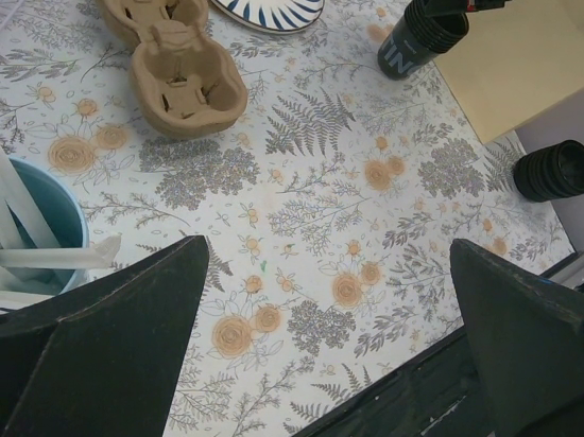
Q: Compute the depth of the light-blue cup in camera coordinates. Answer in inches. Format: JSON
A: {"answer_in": 10.6}
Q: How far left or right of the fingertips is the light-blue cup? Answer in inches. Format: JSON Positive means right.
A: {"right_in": -7.0}
